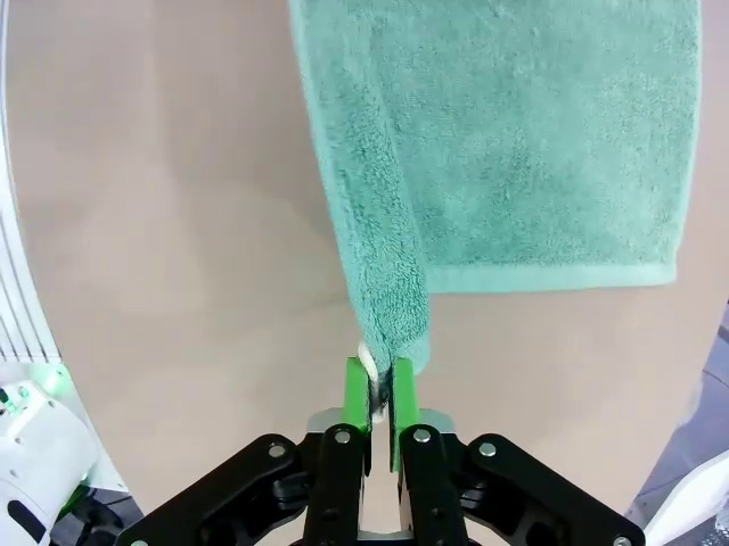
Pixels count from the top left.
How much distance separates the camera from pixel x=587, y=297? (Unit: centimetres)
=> About 27.1 cm.
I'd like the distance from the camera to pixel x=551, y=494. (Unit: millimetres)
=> About 80 mm from the camera.
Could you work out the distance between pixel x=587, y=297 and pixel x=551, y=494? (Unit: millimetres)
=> The distance is about 227 mm.
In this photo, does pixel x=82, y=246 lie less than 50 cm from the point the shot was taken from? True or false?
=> true
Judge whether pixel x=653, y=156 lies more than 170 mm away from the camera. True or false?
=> true
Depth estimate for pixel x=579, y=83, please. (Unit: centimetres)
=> Depth: 20.7 cm.
